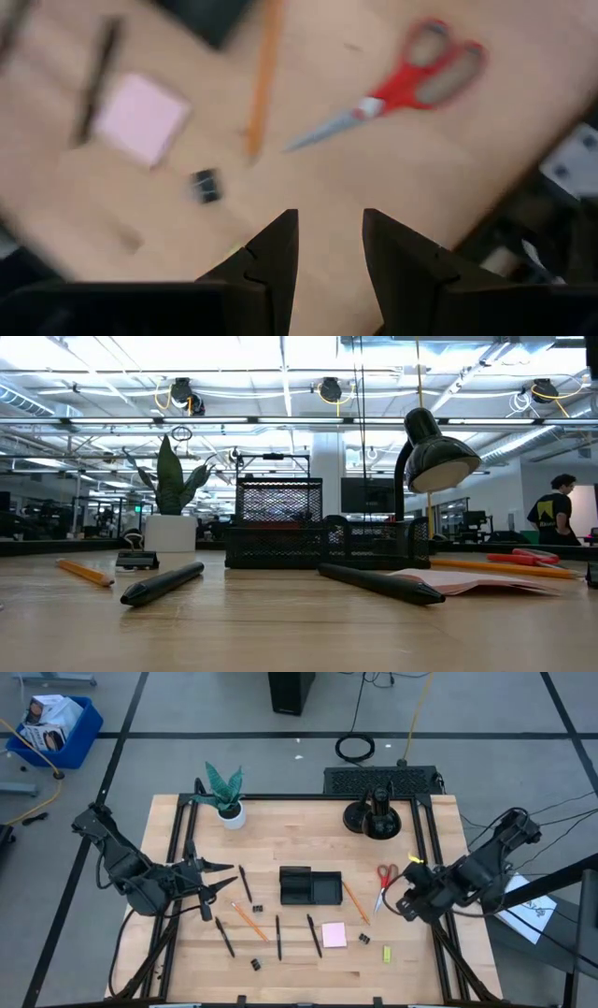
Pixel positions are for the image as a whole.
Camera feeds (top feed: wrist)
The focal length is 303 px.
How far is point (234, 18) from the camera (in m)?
0.293
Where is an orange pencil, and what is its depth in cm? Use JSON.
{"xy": [262, 75], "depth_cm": 29.9}
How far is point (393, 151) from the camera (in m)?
0.290
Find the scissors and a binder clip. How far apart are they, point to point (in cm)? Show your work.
Scissors: at (402, 84), depth ≈ 27.7 cm
Binder clip: at (206, 184), depth ≈ 31.0 cm
Difference in the image plane ≈ 21.2 cm
Depth difference = 31.0 - 27.7 = 3.3 cm
Straight-line distance = √(difference in the image plane² + depth difference²) = √(21.2² + 3.3²) = 21.5 cm
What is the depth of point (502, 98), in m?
0.274
